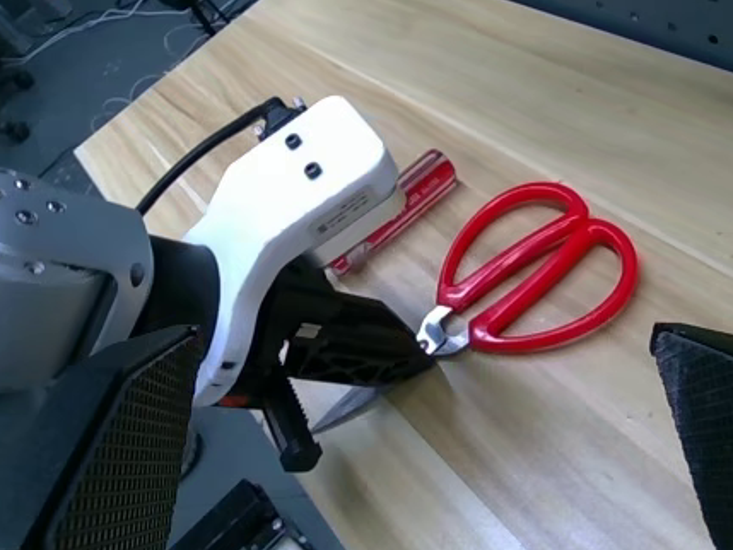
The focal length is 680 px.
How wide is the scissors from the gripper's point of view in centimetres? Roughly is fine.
9 centimetres
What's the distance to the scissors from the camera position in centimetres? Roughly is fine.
30 centimetres
